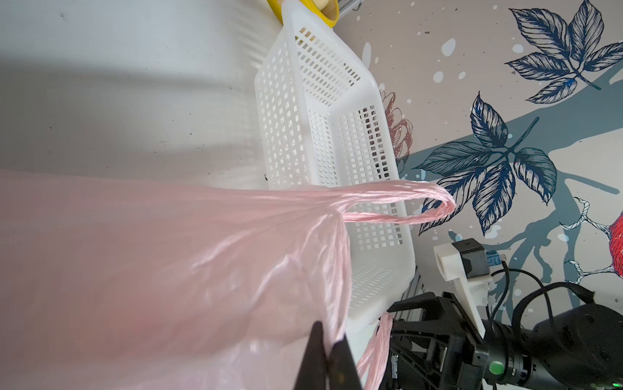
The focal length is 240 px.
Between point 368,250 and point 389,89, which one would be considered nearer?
point 368,250

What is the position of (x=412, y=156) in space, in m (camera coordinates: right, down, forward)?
(0.286, -0.100, 0.670)

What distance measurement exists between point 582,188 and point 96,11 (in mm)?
827

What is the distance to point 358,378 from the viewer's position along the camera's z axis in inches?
2.67

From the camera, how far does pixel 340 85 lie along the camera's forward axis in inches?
16.74

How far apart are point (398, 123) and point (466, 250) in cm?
48.2

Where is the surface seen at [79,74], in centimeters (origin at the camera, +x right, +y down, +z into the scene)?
(-17.9, -8.7, 19.7)

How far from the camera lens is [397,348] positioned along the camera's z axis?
274 mm

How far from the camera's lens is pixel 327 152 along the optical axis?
45.5cm

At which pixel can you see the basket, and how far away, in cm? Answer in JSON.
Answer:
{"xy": [316, 110], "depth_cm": 45.3}

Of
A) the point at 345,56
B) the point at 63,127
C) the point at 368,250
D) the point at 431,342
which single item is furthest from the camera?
the point at 368,250

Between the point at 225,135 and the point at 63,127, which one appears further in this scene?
the point at 225,135

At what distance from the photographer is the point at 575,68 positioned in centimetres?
45.4

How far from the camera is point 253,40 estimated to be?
1.209 feet

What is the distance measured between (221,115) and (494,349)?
0.386m

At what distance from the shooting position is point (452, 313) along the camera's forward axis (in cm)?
27.4

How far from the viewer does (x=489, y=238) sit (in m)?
0.620

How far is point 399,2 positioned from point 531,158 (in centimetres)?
46.7
